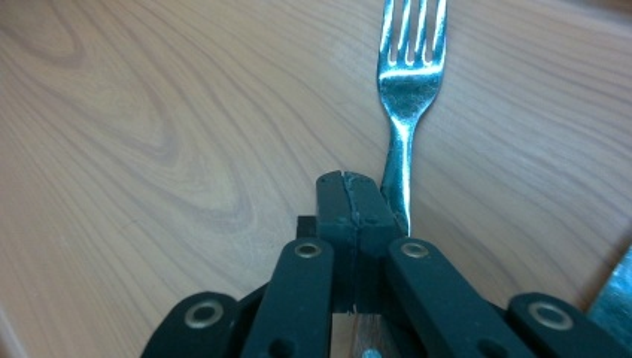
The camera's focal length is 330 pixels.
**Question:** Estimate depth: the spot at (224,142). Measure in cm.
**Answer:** 13.9 cm

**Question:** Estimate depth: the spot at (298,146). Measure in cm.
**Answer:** 12.9 cm

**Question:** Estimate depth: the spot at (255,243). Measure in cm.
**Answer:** 12.5 cm

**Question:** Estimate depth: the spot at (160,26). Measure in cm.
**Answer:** 16.6 cm

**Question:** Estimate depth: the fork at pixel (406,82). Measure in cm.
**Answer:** 12.2 cm

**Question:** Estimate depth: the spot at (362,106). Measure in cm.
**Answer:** 12.5 cm

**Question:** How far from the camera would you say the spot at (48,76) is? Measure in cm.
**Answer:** 18.2 cm

